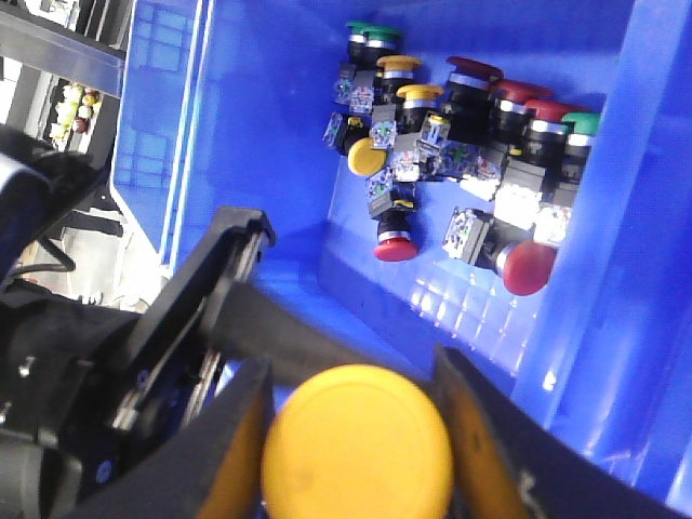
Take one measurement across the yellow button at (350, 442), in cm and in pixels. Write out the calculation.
True span ≈ 3.4 cm
Edges: (267, 442), (449, 442)
Apparent span = 449 − 267 = 182 px
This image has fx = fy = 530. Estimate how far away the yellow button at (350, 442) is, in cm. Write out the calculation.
Distance = focal length × true span / apparent span = 530 × 3.4 / 182 = 9.9 cm
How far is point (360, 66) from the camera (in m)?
0.500
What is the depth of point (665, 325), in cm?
17.1
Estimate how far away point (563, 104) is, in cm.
31.5
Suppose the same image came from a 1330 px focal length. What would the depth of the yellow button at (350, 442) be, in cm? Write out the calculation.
Distance = focal length × true span / apparent span = 1330 × 3.4 / 182 = 24.8 cm
